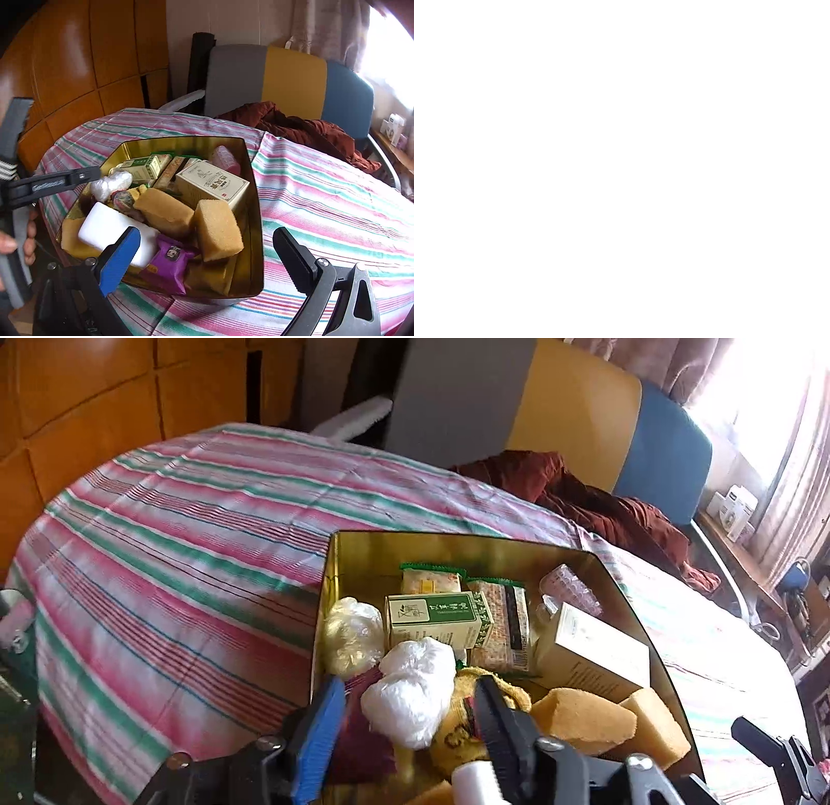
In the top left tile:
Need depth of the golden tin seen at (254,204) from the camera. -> Approx. 201 mm
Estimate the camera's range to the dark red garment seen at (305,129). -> Approx. 475 mm
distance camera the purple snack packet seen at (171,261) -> Approx. 149 mm
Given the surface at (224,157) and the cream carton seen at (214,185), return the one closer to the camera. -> The cream carton seen at (214,185)
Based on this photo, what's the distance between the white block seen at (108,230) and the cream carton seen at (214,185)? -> Approx. 148 mm
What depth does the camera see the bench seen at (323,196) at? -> Approx. 261 mm
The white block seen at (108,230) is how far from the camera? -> Approx. 155 mm
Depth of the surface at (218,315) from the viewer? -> Approx. 133 mm
